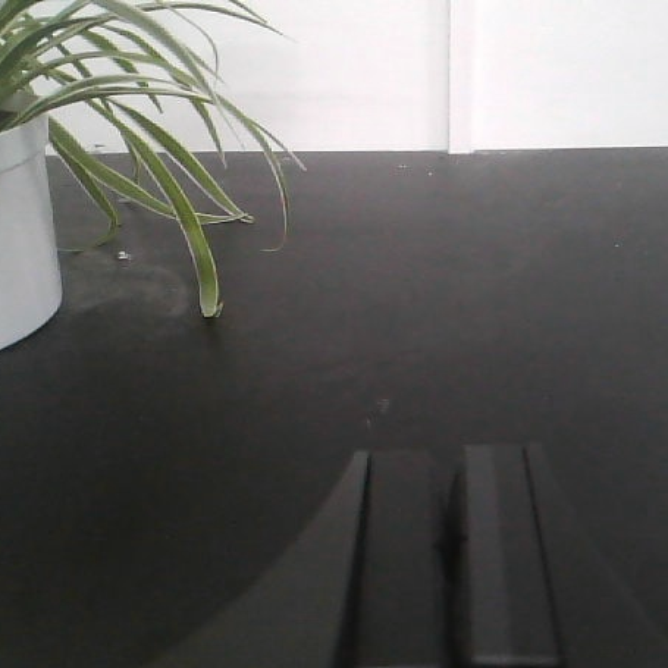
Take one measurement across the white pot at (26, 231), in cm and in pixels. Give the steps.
Actual span ≈ 13.4 cm
Edges: (26, 122), (26, 336)
Span in the image = 336 − 122 = 214 px
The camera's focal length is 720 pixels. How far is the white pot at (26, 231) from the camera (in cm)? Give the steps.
Depth = focal length × actual span ÷ span in the image = 720 × 13.4 ÷ 214 = 45.1 cm
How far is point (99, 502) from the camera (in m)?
0.34
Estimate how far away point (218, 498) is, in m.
0.34
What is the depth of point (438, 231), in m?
0.63
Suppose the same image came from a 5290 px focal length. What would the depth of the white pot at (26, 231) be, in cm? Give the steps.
Depth = focal length × actual span ÷ span in the image = 5290 × 13.4 ÷ 214 = 331.2 cm
